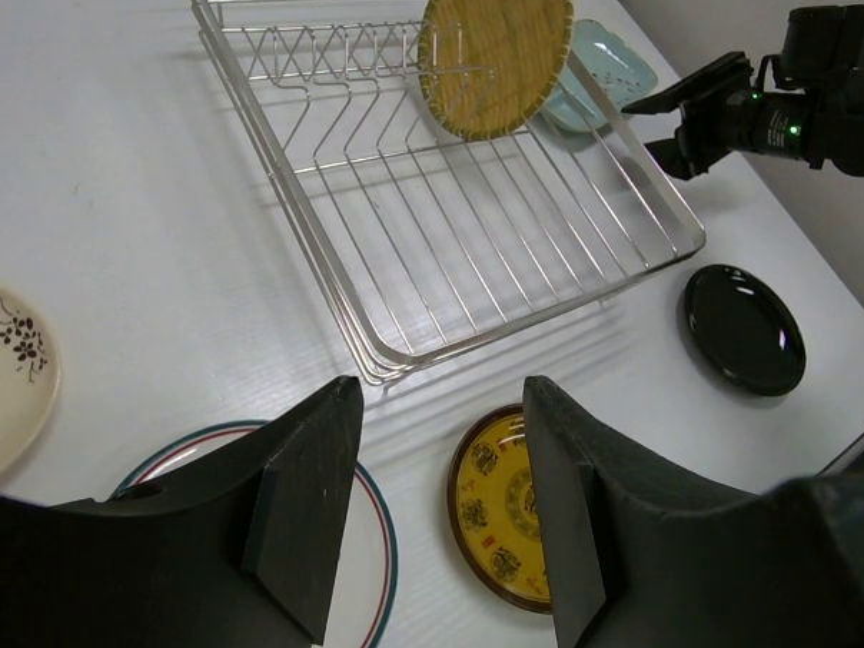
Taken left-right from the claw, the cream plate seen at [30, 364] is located 26.4 centimeters left.
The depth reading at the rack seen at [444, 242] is 50.7 centimeters.
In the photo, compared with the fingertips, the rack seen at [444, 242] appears higher.
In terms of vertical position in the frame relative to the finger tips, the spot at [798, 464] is further down.
